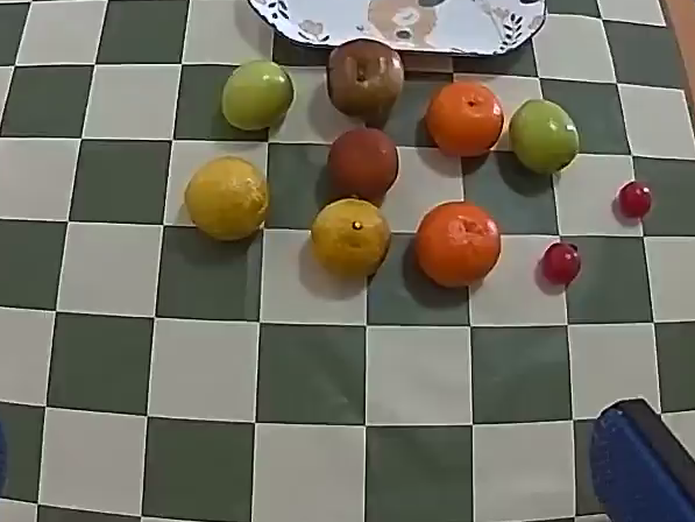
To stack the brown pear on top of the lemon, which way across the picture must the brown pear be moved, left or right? Left
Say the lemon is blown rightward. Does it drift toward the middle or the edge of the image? The middle
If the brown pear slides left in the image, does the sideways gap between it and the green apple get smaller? Yes
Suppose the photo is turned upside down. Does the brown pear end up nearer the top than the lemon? No
